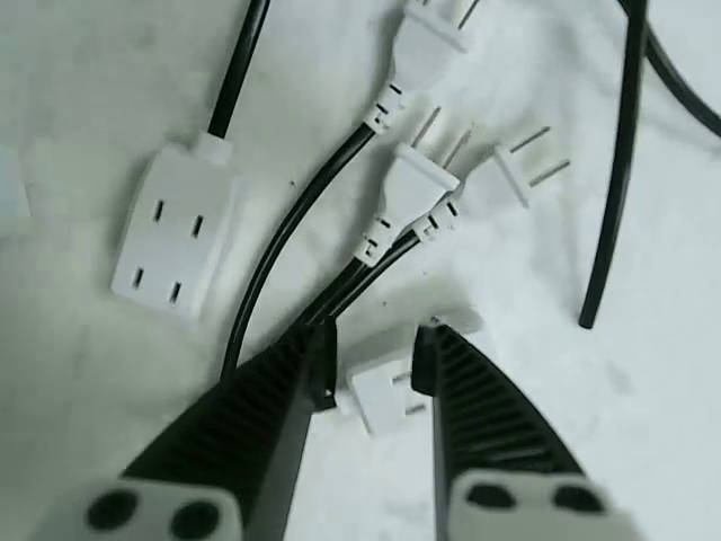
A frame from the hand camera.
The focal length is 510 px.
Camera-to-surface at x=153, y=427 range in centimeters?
18.9
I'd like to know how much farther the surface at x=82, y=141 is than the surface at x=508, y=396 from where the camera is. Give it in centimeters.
6.2
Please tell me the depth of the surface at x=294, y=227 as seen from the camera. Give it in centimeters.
16.9
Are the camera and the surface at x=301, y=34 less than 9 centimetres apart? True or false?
False.
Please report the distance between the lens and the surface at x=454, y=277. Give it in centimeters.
17.8
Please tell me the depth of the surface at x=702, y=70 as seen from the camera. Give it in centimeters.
16.4
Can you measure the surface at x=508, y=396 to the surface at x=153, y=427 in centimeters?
14.0
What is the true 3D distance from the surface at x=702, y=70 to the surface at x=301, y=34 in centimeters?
12.9
